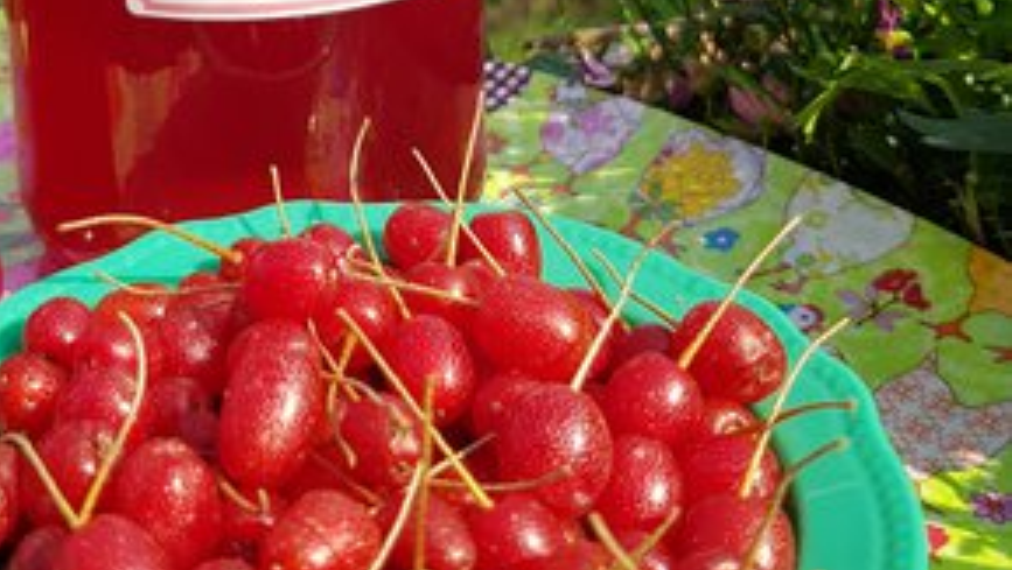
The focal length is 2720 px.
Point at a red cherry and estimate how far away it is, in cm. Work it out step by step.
Position in the image: (271, 407)
Edge pixels: (250, 487), (281, 319)
Apparent span = √((281 - 250)² + (487 - 319)²) = 171 px
True span ≈ 2.4 cm
Depth = focal length · true span / apparent span = 2720 · 2.4 / 171 = 38.2 cm
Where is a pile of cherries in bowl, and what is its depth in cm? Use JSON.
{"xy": [379, 505], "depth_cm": 37.9}
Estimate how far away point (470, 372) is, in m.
0.403
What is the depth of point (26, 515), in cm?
39.2
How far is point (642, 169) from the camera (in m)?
0.567
